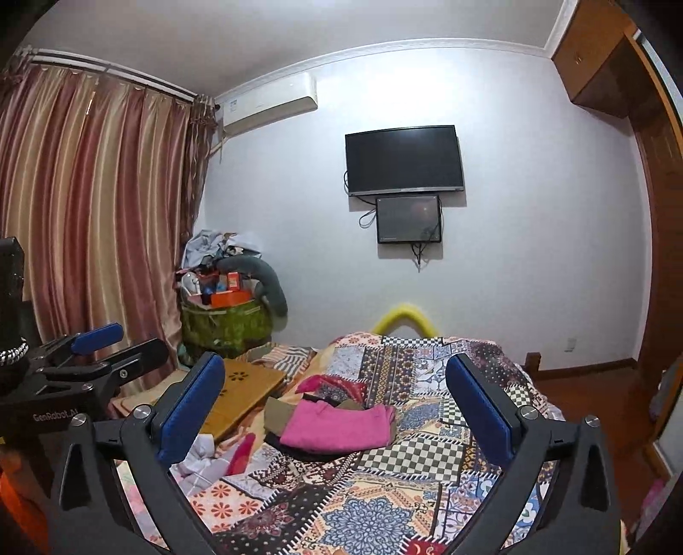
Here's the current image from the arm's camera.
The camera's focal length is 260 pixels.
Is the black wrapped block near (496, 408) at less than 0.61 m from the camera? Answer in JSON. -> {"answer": null}
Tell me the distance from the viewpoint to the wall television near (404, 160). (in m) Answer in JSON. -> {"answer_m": 1.45}
